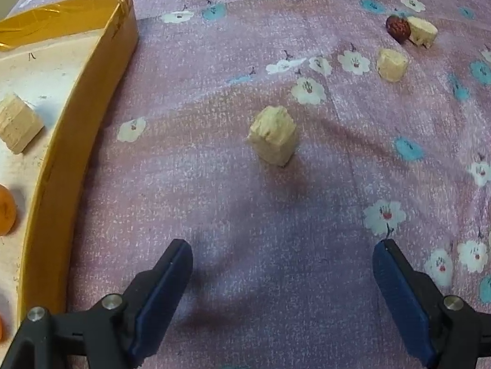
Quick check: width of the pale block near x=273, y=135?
2.4 centimetres
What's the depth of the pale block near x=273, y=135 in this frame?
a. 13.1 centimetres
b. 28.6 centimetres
a. 13.1 centimetres
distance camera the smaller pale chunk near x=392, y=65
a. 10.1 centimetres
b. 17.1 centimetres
b. 17.1 centimetres
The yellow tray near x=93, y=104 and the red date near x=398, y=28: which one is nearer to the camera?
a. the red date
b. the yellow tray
b. the yellow tray
